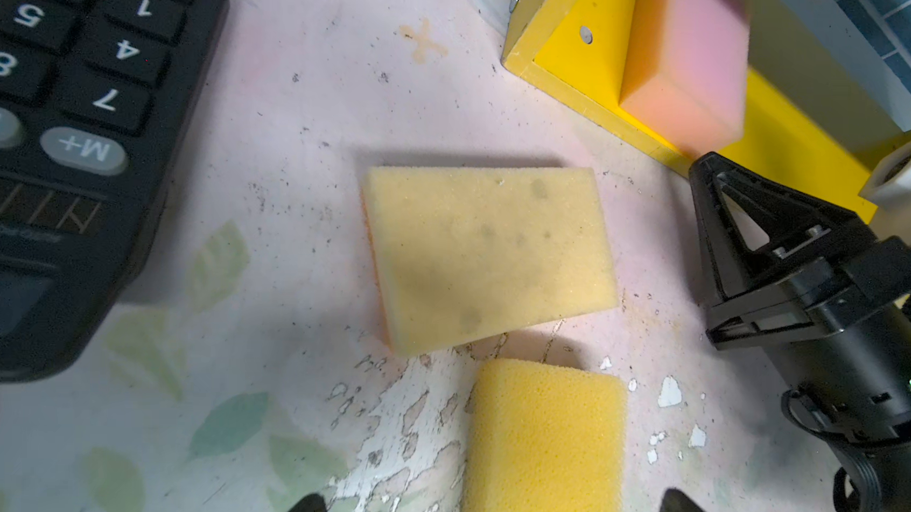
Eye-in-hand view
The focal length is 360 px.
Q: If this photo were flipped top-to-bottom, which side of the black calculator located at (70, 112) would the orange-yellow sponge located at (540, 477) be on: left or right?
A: right
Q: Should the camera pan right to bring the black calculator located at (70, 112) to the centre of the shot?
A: no
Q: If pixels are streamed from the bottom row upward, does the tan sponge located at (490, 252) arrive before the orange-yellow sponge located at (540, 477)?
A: no
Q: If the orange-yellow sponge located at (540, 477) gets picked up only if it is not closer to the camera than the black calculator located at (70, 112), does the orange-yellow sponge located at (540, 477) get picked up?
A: yes
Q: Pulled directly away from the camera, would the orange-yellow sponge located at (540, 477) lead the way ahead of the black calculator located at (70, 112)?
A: yes
